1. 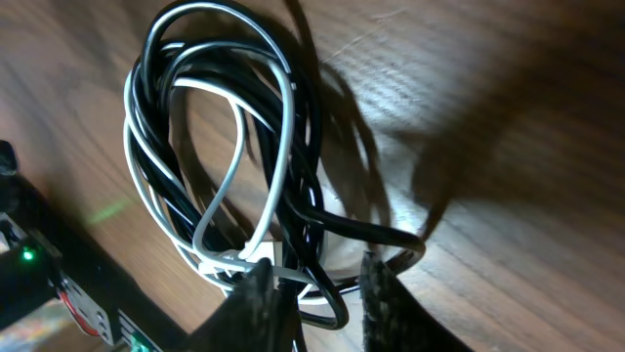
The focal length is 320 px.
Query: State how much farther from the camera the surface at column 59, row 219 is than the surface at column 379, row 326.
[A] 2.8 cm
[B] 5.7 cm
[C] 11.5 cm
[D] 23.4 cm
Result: [D]
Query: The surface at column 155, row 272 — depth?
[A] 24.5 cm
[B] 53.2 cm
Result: [A]
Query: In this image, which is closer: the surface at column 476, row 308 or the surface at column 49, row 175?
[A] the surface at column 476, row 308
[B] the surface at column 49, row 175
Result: [A]
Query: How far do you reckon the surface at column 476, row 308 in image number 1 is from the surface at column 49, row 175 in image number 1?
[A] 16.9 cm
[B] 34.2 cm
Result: [B]
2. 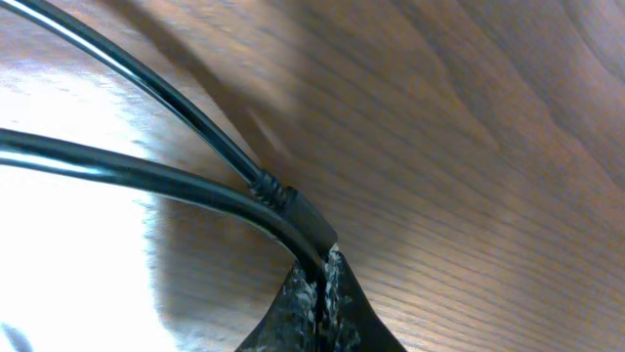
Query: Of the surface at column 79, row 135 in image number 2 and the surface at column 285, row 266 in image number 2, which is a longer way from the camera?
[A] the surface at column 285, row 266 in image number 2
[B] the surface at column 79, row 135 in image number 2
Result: [A]
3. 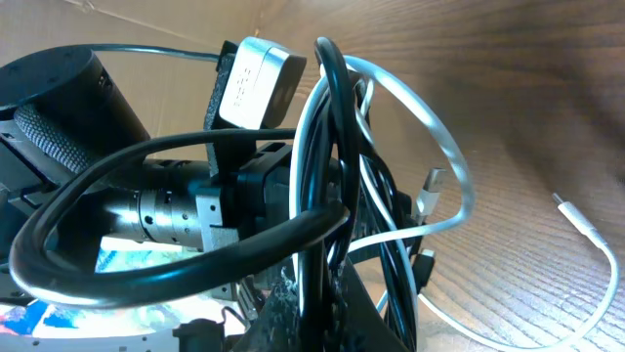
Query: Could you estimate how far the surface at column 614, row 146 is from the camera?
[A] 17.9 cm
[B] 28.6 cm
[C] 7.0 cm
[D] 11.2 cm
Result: [A]
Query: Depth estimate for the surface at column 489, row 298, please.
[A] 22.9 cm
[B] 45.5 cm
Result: [A]
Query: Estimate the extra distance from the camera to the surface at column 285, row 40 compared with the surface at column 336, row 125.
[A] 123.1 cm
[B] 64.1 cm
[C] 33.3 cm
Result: [B]
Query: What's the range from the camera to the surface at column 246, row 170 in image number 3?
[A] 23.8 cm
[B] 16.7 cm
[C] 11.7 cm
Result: [B]
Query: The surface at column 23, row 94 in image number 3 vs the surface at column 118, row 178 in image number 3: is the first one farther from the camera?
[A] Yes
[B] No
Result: [B]
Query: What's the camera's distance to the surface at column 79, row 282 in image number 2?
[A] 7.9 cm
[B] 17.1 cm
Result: [A]
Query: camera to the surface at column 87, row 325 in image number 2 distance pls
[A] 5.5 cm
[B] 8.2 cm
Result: [B]
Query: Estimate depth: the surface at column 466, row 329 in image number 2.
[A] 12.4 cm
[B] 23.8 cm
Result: [A]
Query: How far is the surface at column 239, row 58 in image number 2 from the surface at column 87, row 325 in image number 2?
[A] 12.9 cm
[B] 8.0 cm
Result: [B]
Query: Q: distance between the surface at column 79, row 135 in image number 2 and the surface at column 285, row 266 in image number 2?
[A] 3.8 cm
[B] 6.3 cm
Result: [B]
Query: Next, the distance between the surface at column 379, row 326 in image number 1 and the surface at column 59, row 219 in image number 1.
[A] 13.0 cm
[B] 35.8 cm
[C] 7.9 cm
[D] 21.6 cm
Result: [B]
